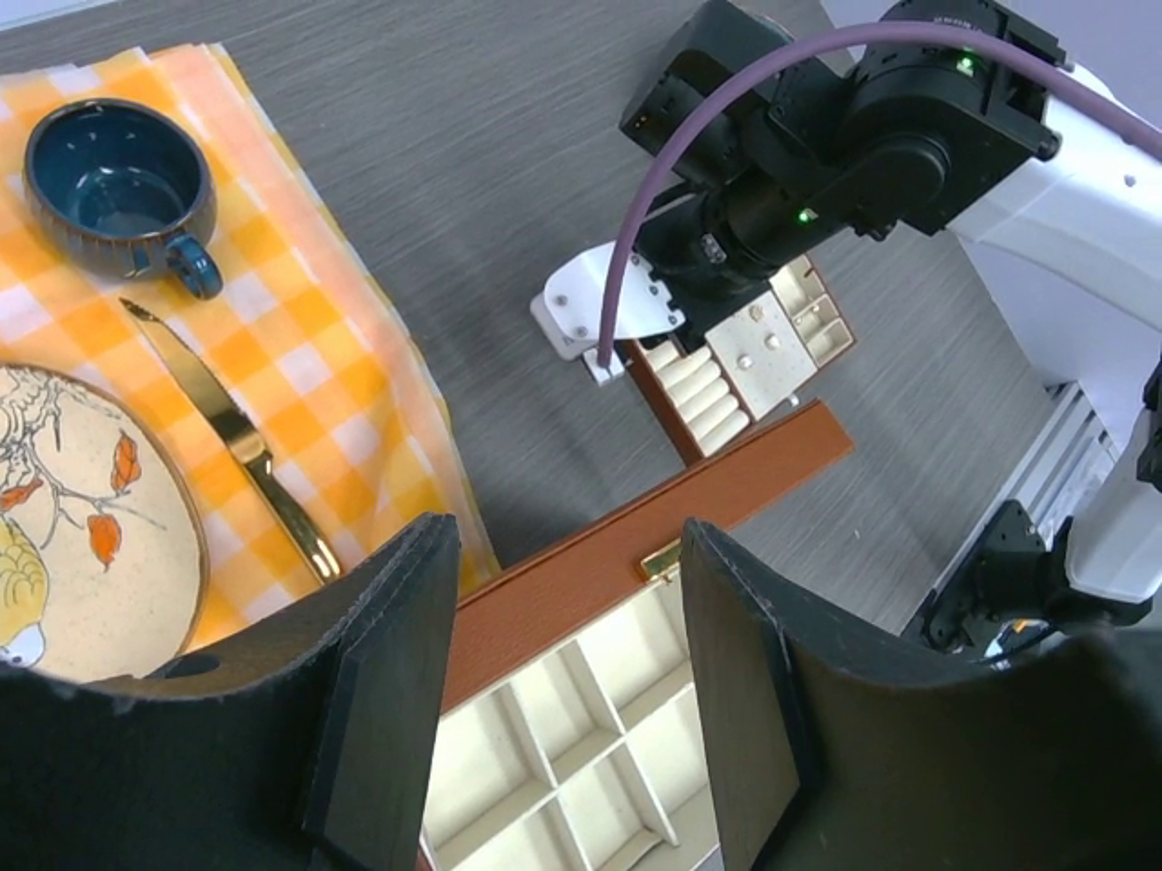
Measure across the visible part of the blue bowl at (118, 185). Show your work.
Actual size: about 8.9 cm
Edges: (109, 276), (149, 109)
Size in pixels = sqrt((149 - 109)^2 + (276 - 109)^2) = 172 px
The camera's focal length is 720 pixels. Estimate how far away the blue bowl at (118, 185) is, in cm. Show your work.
Depth = focal length * actual size / size in pixels = 720 * 8.9 / 172 = 37.3 cm
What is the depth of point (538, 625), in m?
0.244
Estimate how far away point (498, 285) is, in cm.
50.7
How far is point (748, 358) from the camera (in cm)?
57.1
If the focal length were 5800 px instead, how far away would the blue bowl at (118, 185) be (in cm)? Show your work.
Depth = focal length * actual size / size in pixels = 5800 * 8.9 / 172 = 300.1 cm
